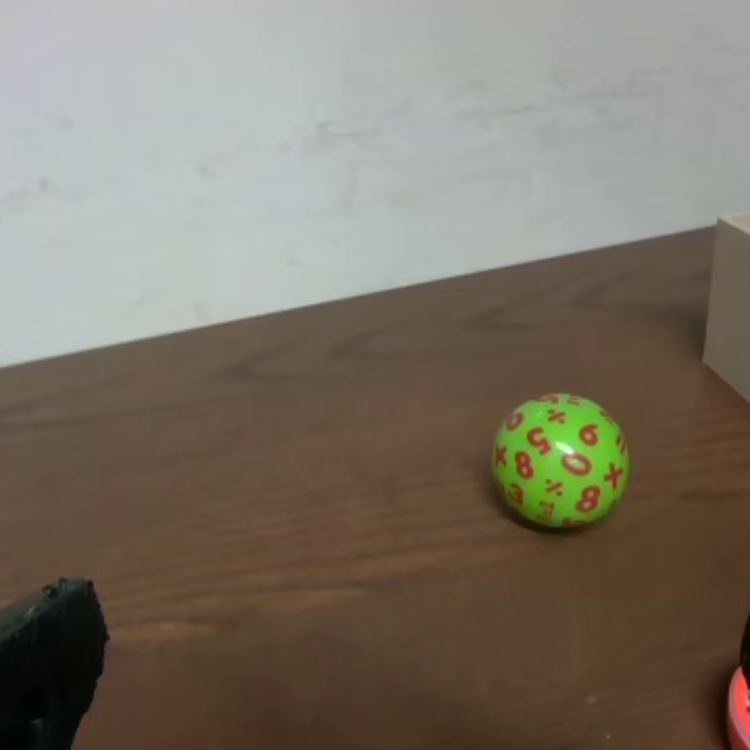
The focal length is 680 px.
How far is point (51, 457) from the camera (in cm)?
45.8
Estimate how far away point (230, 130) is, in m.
0.531
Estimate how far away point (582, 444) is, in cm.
30.8
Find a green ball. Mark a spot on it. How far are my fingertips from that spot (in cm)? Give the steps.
Where the fingertips would meet: pixel (404, 615), depth ≈ 9.5 cm
Green ball: pixel (561, 446), depth ≈ 30.9 cm
Forward = object depth - fingertip depth = 30.9 - 9.5 = 21.4 cm
Right of the fingertips ≈ 6.9 cm
Down from the fingertips ≈ -0.2 cm
Total distance = √(forward² + right² + down²) = √(21.4² + 6.9² + (-0.2)²) = 22.5 cm
